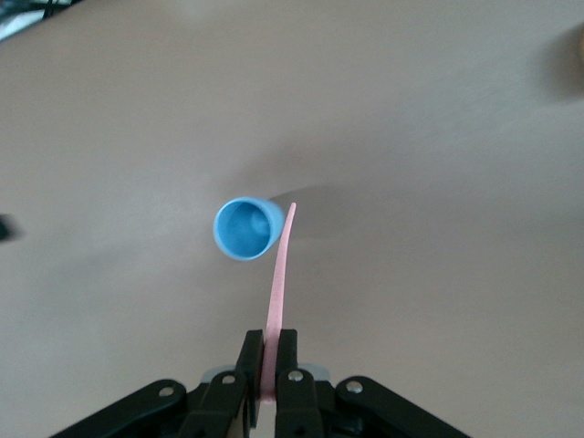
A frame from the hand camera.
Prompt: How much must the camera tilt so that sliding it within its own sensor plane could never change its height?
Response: 15 deg

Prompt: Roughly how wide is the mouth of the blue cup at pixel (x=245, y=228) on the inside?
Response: 7.2 cm

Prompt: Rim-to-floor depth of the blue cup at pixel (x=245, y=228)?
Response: 10.2 cm

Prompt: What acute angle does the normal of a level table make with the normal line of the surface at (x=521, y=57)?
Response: 0 deg

